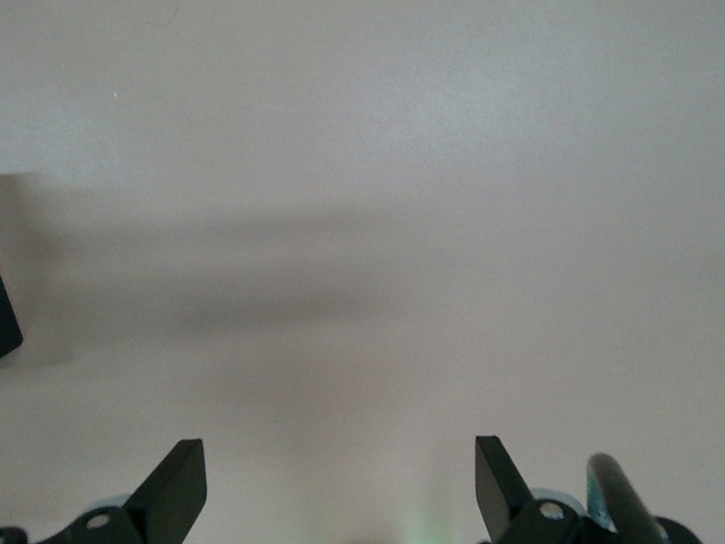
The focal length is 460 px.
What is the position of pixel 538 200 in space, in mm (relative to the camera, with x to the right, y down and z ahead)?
(209, -86, 543)

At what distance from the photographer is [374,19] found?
0.506 meters

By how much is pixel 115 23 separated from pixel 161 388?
17.86 inches

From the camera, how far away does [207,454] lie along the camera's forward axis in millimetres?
650

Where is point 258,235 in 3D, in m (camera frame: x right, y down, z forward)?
(-0.129, -0.045, 0.571)

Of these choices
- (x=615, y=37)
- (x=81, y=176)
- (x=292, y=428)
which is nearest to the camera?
(x=615, y=37)

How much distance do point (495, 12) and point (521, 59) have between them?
0.058m

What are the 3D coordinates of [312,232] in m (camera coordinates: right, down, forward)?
(-0.061, -0.049, 0.567)

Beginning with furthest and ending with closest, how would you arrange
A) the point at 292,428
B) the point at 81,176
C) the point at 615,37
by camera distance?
1. the point at 292,428
2. the point at 81,176
3. the point at 615,37

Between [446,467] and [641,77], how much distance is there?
0.545m

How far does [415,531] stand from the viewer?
2.190 feet

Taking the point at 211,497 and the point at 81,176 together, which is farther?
the point at 211,497

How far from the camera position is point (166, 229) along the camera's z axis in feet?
1.887

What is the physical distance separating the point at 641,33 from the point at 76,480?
938 millimetres

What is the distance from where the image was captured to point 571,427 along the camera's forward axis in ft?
2.011

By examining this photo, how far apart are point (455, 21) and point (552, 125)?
0.521 ft

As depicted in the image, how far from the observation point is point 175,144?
1.801 ft

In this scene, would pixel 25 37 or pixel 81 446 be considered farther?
pixel 81 446

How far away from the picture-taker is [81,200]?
571 mm

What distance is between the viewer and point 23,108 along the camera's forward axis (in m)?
0.547

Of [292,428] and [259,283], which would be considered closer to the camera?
[259,283]

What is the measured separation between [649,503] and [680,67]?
57.5 centimetres

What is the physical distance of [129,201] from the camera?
56.8 cm
